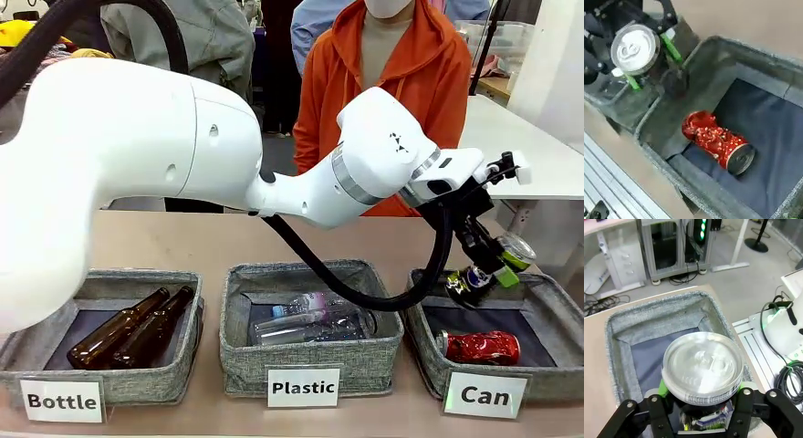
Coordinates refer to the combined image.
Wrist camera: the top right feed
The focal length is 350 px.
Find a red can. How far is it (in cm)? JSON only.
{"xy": [718, 141], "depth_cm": 49.7}
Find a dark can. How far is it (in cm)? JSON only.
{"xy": [637, 46], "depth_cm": 37.4}
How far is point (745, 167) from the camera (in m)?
0.495
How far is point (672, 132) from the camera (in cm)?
60.0
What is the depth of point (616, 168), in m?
0.899
